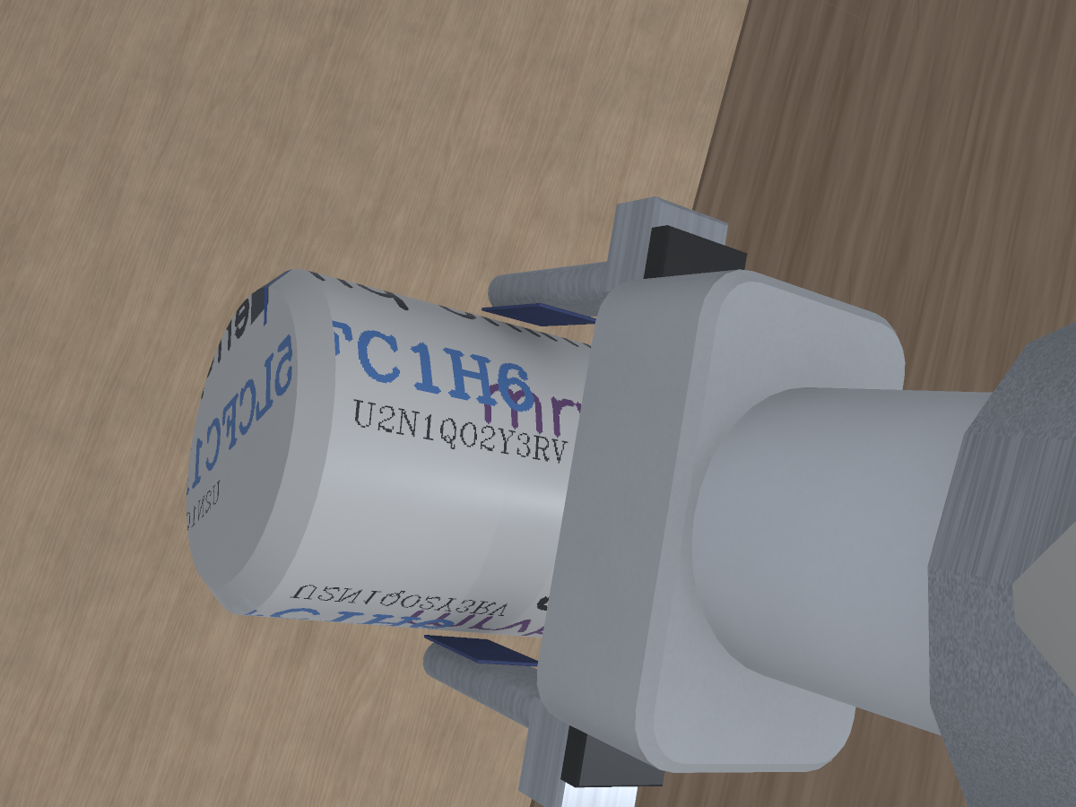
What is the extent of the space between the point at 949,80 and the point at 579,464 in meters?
0.551

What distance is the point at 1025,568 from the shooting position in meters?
0.115

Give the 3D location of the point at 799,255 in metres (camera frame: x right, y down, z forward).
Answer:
(0.153, -0.086, 0.632)

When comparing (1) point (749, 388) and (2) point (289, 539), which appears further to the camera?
(2) point (289, 539)

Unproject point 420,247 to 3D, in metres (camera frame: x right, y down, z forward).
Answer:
(-0.157, -0.209, 1.446)

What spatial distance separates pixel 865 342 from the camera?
20.0cm

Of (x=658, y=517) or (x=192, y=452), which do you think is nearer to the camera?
(x=658, y=517)

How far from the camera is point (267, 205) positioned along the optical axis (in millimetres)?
1469

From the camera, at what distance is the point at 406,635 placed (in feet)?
4.371

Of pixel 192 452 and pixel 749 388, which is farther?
pixel 192 452

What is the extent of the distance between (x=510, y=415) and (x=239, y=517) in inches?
2.58

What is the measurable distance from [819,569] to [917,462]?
20mm

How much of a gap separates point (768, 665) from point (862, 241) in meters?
0.504

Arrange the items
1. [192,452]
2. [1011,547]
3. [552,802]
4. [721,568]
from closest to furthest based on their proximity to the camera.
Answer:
[1011,547] → [721,568] → [552,802] → [192,452]

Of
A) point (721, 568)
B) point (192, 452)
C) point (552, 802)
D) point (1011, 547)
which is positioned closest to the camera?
point (1011, 547)

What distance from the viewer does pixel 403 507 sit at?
0.236 m

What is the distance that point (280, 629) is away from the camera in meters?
1.341

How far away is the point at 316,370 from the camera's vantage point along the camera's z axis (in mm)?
230

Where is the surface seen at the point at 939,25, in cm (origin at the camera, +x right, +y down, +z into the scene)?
(24.5, -23.1, 66.1)

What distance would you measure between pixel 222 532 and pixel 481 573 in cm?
6.1

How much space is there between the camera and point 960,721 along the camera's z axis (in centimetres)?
12.3

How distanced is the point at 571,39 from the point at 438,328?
134.3cm

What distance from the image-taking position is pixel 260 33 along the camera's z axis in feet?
5.014
